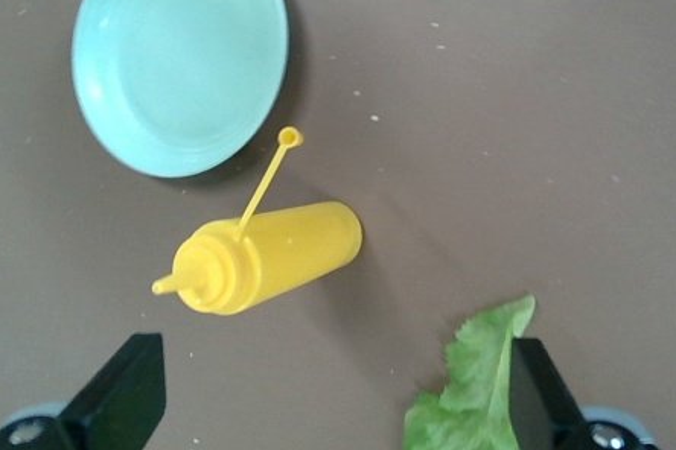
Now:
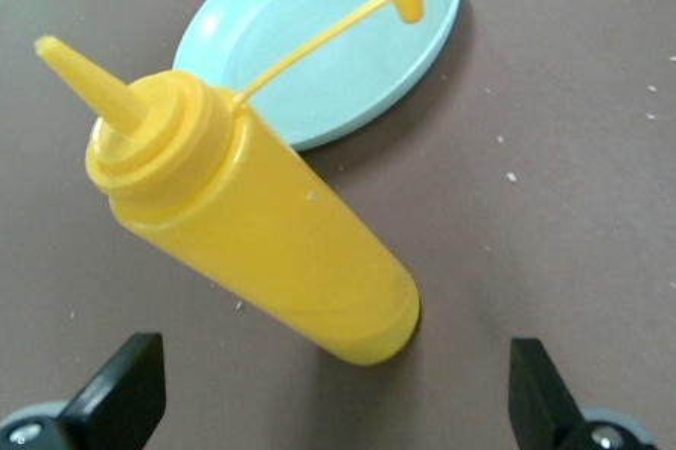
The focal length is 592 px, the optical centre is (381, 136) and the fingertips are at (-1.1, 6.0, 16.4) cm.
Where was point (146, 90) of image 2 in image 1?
[195, 257]
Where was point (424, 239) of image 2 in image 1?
[341, 178]
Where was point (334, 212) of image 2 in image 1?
[303, 233]
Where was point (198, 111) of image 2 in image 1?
[231, 258]
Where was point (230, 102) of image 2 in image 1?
[235, 234]
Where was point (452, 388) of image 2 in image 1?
[396, 253]
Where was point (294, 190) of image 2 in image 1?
[285, 246]
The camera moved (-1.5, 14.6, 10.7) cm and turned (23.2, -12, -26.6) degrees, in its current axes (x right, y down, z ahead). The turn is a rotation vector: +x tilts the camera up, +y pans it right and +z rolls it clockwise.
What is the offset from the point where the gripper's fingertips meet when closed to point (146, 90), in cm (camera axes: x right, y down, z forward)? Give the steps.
Match in image 1: (195, 257)
Lens distortion: small
Without the rotation = (195, 257) rotated by (-23.2, 12, 26.6) degrees = (209, 436)
Shift in y = 436 - 90 = 346 px
Pixels from centre = 436 - 136 = 300 px
Depth = (focal length * move down - pixels from centre * move ahead) / shift = (592 * 14.6 - 300 * 10.7) / 346 = (8643.2 - 3210) / 346 = 5433.2 / 346 = 15.7 cm
Right of the camera = (x - centre x) * depth / focal length = (146 - 381) * 15.7 / 592 = -6.2 cm
Down from the camera = (y - centre y) * depth / focal length = (90 - 136) * 15.7 / 592 = -1.2 cm
From the fingertips = (right, down, depth) - fingertips = (-6.2, -1.2, 15.7) - (-1.1, 6.0, 16.4) = (-5.1, -7.2, -0.7) cm
Would closing now pinch that exact spot? no
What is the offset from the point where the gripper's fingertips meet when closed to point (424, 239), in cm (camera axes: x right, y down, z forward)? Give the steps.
Match in image 1: (341, 178)
Lens distortion: small
Without the rotation = (341, 178) rotated by (-23.2, 12, 26.6) degrees = (389, 437)
Shift in y = 437 - 239 = 198 px
Pixels from centre = 437 - 136 = 301 px
Depth = (focal length * move down - pixels from centre * move ahead) / shift = (592 * 14.6 - 301 * 10.7) / 198 = (8643.2 - 3220.7) / 198 = 5422.5 / 198 = 27.4 cm
Right of the camera = (x - centre x) * depth / focal length = (424 - 381) * 27.4 / 592 = 2.0 cm
Down from the camera = (y - centre y) * depth / focal length = (239 - 136) * 27.4 / 592 = 4.8 cm
From the fingertips = (right, down, depth) - fingertips = (2.0, 4.8, 27.4) - (-1.1, 6.0, 16.4) = (3.1, -1.2, 11.0) cm
Would closing now pinch that exact spot? no
